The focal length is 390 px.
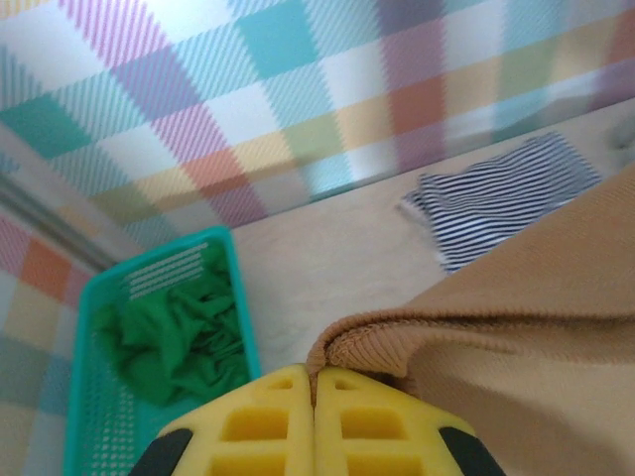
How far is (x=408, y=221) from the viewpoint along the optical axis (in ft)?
2.151

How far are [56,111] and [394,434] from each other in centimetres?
62.2

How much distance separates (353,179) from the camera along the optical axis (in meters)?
0.732

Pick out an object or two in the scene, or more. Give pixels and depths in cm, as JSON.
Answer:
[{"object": "back wall", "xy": [299, 99], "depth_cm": 58.1}, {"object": "teal basket", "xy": [240, 298], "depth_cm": 52.8}]

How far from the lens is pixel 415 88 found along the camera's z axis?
0.601 meters

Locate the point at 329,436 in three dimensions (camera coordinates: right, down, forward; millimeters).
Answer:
(3, 31, 61)

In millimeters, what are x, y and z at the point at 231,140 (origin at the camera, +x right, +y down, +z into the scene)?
(-127, -157, 616)

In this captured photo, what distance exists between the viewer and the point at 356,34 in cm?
51.8

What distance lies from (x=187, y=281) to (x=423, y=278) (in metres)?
0.367

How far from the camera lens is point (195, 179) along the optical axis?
66.6 centimetres

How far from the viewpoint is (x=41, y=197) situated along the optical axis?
63.4cm

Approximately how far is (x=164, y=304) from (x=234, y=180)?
0.244 m

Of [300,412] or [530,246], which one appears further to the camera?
[530,246]

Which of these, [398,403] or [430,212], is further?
[430,212]

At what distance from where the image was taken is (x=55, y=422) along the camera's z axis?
0.575 m

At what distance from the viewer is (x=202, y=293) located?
60.7cm

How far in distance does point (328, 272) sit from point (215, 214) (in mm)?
253

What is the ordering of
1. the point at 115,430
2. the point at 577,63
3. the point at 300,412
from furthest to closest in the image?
1. the point at 577,63
2. the point at 115,430
3. the point at 300,412
